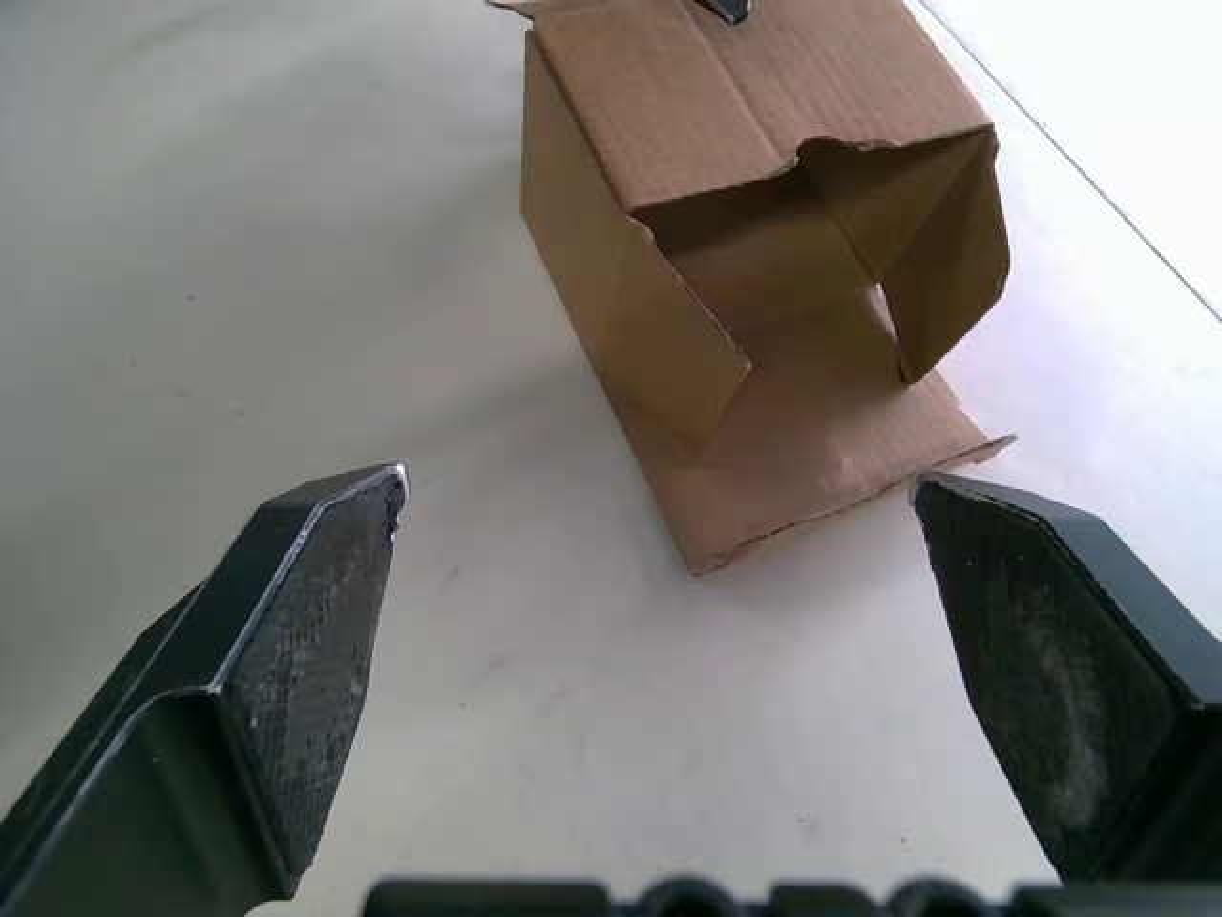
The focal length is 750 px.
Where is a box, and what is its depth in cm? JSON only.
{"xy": [774, 325], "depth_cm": 21.8}
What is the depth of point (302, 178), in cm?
22.8
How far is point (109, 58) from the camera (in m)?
0.244
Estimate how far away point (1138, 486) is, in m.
0.203
